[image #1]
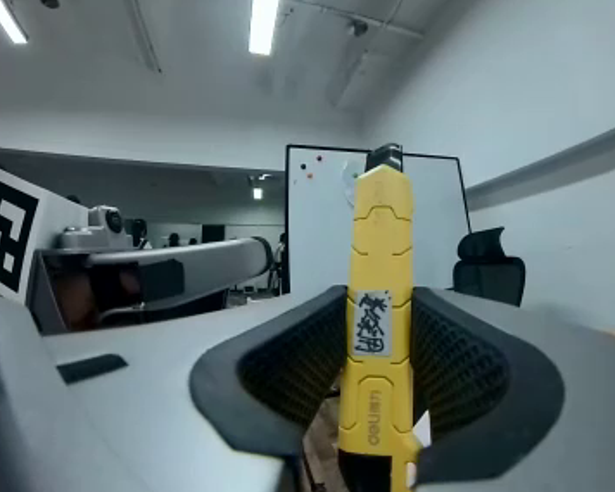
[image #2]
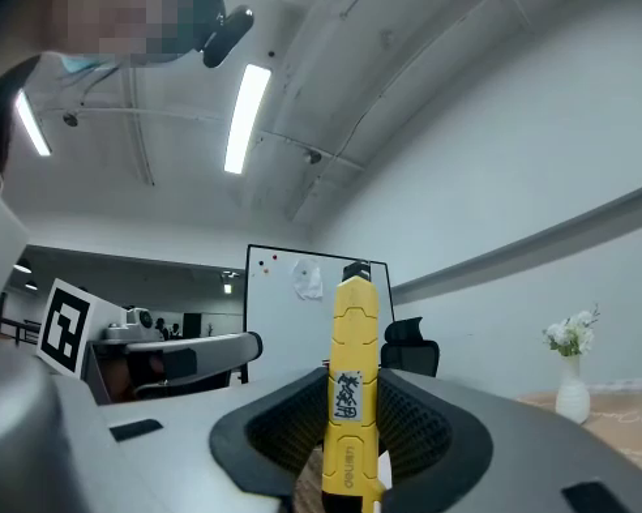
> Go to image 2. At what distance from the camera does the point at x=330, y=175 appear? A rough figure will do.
Around 8 ft.
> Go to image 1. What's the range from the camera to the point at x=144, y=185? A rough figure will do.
That's 16 ft.
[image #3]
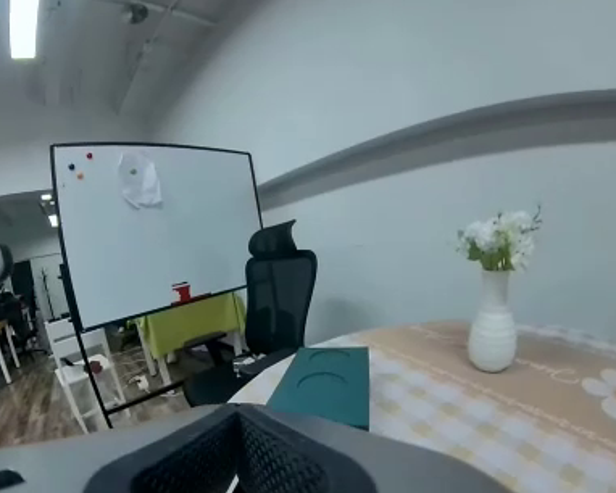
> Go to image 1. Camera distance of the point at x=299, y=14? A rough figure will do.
Roughly 6 ft from the viewpoint.
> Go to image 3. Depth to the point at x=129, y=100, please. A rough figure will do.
It's about 7 ft away.
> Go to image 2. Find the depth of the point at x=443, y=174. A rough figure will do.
The point at x=443, y=174 sits about 4 ft away.
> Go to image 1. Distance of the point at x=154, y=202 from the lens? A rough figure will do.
The camera is 16 ft from the point at x=154, y=202.
